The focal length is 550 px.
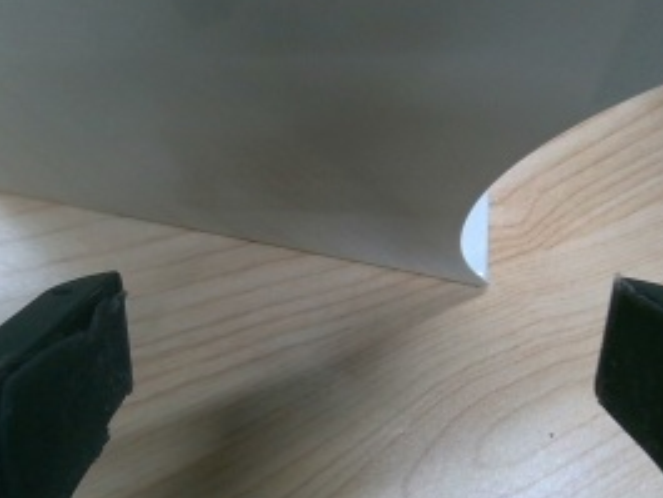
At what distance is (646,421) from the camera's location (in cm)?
8.4

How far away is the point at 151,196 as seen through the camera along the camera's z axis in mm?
129

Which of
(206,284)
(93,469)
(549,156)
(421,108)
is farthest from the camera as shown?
(549,156)

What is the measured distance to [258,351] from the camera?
0.455 ft

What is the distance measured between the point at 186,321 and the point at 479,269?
0.08 metres

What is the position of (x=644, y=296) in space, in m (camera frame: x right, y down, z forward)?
(0.048, 0.007, 0.085)

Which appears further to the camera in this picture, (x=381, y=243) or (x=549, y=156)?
(x=549, y=156)

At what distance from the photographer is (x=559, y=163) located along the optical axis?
0.599 feet

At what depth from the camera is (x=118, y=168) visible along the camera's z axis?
0.388 feet

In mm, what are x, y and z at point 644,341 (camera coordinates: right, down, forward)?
(48, 14, 84)

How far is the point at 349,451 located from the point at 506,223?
0.08 m

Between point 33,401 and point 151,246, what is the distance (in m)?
0.08

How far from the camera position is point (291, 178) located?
113 millimetres

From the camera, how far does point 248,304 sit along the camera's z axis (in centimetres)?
14.2

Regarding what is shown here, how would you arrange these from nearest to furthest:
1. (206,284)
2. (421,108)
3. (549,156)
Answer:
(421,108), (206,284), (549,156)

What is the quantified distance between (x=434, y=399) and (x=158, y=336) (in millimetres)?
74

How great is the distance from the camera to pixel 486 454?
14.3 centimetres

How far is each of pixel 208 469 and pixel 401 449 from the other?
49mm

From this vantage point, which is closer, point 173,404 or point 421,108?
point 421,108

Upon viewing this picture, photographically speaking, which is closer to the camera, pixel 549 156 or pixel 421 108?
pixel 421 108

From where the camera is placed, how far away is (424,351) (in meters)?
0.15

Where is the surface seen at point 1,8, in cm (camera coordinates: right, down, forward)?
(-5.0, -3.6, 8.0)

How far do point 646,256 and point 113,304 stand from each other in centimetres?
16.4
